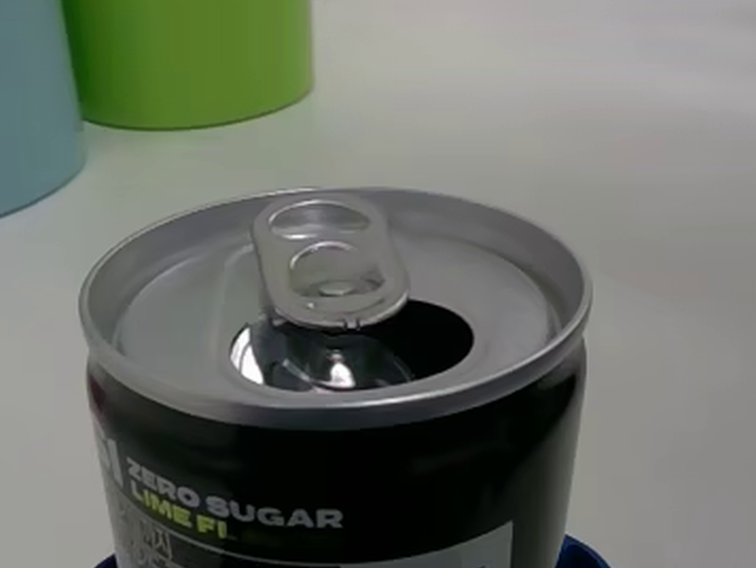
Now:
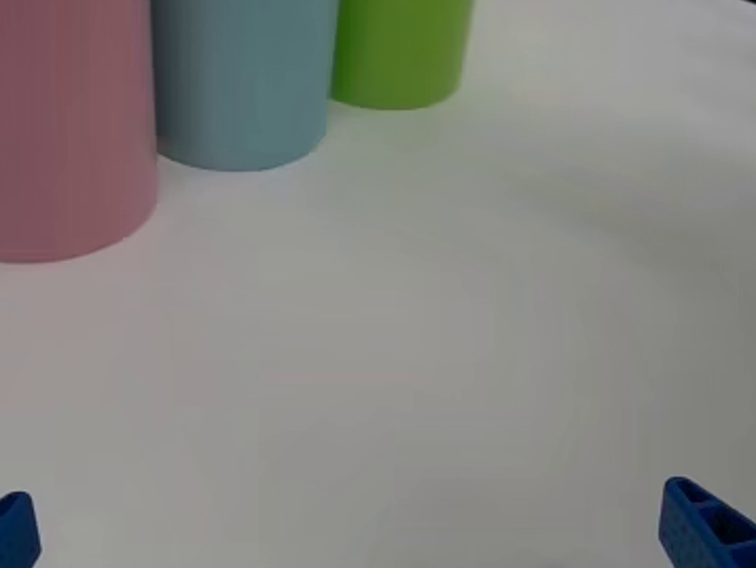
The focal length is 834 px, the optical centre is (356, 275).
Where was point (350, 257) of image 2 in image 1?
[45, 363]
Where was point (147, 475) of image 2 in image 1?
out of view
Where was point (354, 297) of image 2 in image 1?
[23, 446]
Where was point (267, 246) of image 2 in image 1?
out of view
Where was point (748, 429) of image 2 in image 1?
out of view
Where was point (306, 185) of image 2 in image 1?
[10, 250]
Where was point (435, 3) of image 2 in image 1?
out of view
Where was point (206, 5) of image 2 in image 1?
out of view
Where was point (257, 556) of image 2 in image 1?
out of view
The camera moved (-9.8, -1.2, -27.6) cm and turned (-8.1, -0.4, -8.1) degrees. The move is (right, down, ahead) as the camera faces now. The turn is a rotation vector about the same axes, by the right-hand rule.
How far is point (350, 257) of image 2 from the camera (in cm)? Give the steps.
Match in image 1: (45, 363)
Lens distortion: small
Without the rotation = (45, 363) rotated by (8.1, 0.4, 8.1) degrees = (51, 201)
Disparity in x = 51 - 350 = -299 px
Pixels from centre = 51 - 356 = -305 px
Depth = (focal length * move right - pixels from centre * move ahead) / disparity = (834 * (-9.8) - (-305) * (-27.6)) / (-299) = (-8173.2 - 8418) / (-299) = -16591.2 / (-299) = 55.5 cm
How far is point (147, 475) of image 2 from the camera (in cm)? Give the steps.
Match in image 1: out of view, so can't triangulate
Depth ~ 40.6 cm
